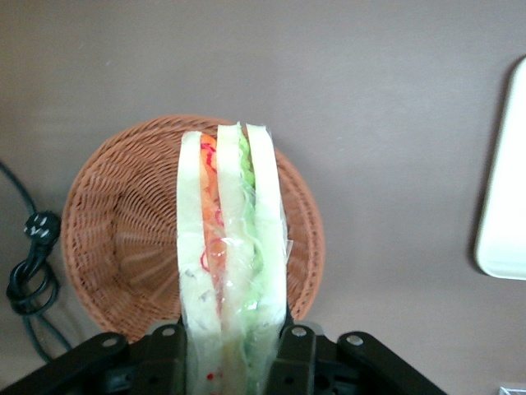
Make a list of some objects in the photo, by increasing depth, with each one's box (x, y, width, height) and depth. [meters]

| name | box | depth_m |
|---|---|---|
| white plastic tray | [475, 60, 51, 220] | 0.392 |
| brown wicker basket | [62, 115, 263, 227] | 0.394 |

